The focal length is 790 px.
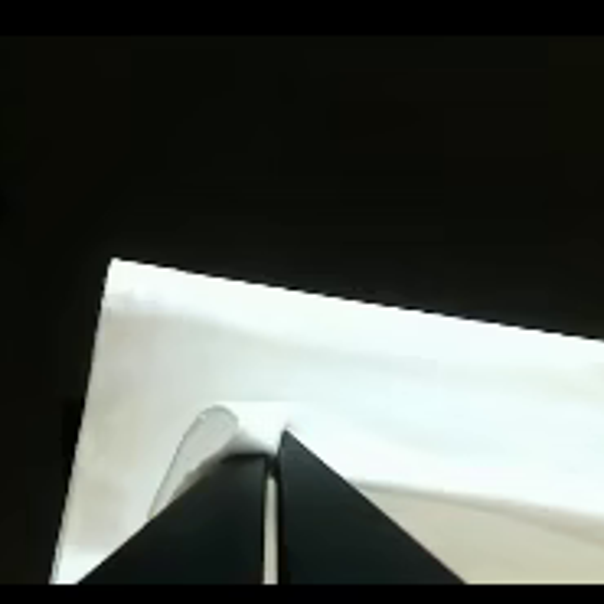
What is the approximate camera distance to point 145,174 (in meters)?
0.249

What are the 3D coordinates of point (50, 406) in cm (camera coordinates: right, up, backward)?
(-7.9, -3.3, -24.4)

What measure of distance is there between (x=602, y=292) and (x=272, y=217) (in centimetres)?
11.4

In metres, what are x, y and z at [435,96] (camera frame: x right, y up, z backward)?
(0.044, 0.068, -0.262)

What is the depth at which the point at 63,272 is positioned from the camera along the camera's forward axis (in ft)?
0.807

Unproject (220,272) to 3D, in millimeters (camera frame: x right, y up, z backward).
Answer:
(-26, 9, -253)

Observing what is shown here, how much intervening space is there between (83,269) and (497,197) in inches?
5.40

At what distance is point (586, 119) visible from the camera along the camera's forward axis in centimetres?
26.8

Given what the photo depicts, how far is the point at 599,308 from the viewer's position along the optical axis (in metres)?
0.268

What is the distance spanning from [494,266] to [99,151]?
13.4cm

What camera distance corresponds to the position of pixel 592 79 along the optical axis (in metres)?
0.269

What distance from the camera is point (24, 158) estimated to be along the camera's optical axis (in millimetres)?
245

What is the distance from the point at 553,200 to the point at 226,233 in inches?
4.30

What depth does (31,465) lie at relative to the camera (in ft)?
0.798

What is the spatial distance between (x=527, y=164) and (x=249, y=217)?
0.308ft

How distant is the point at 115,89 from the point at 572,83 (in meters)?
0.150

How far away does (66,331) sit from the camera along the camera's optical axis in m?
0.246

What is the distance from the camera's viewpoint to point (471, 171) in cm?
26.3
